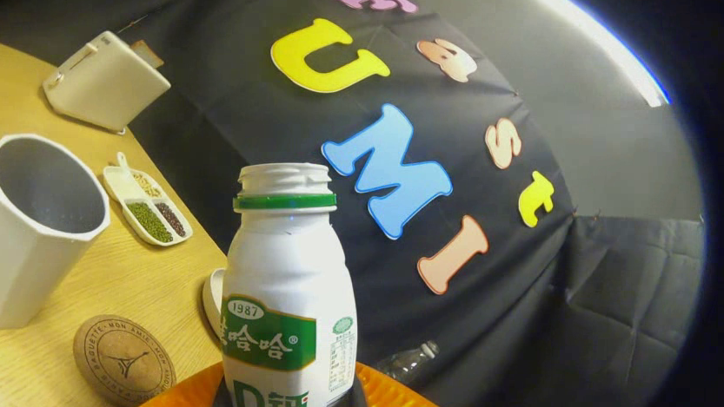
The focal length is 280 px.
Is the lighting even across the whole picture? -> No, there is a bright strip of light at the upper right, while the far right edge is very dark.
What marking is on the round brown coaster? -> It has a dark tower design in the middle with lettering around the edge.
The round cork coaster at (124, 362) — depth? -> 0.118 m
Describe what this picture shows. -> A white bottle with a green label is in the foreground, with a wooden table holding white containers and a coaster on the left, and colourful letters on a black backdrop behind it.
